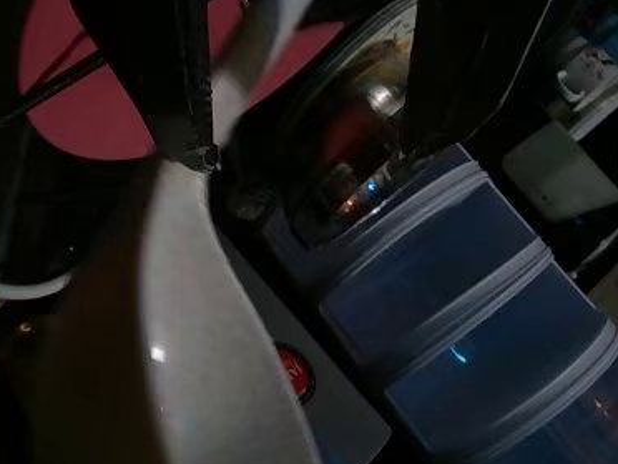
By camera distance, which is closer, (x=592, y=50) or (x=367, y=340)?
(x=367, y=340)

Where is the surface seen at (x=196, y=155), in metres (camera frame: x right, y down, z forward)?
(-0.018, -0.012, 0.103)

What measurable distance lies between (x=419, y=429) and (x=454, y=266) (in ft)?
0.511

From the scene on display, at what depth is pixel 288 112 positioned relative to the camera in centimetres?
46.7

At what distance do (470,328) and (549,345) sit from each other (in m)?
0.069

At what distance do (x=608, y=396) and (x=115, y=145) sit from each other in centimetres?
47.4

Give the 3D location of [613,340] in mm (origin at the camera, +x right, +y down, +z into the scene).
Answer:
(264, 94, 589)

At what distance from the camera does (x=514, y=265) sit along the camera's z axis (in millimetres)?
607

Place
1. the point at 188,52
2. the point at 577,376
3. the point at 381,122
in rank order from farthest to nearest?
the point at 577,376 → the point at 381,122 → the point at 188,52

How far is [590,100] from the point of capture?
3.215 feet

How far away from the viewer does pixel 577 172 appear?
0.821 meters

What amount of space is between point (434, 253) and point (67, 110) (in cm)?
41.8

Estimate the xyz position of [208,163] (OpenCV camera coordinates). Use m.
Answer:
(-0.017, -0.012, 0.111)

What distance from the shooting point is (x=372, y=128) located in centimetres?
44.7

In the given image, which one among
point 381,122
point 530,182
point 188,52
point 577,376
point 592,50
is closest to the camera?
point 188,52

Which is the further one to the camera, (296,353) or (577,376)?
(577,376)

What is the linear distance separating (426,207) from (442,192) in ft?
0.077

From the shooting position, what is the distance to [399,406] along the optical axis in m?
0.621

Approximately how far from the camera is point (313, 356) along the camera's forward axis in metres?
0.489

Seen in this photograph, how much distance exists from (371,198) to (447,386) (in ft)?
0.781

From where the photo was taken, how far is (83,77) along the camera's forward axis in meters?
0.269

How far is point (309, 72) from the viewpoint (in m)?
0.453

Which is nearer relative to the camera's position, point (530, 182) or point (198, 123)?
point (198, 123)
